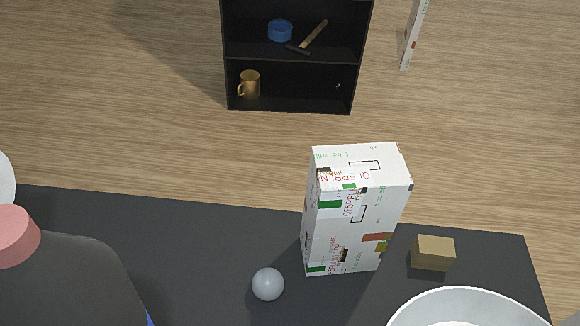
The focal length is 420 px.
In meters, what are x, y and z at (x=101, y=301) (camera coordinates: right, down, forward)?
(-0.117, 0.086, 0.259)

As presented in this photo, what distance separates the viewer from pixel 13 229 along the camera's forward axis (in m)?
0.214

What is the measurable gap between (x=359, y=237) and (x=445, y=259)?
13.5 centimetres

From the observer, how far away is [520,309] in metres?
0.482

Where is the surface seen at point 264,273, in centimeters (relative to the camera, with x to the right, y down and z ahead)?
(-3.1, 13.3, 49.9)

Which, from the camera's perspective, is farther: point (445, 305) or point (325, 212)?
point (445, 305)

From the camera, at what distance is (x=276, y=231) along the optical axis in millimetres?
584

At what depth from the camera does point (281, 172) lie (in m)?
1.662

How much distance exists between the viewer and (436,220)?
154.8 cm

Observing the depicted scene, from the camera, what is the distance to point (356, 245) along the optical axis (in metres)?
0.495

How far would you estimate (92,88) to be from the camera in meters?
1.935

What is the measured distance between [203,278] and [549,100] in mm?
2129

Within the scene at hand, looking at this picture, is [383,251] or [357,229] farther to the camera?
[383,251]

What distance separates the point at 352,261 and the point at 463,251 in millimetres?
173

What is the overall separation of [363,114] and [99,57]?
1329 millimetres

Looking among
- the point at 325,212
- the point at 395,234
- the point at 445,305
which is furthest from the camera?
the point at 395,234

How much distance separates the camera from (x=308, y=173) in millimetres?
472
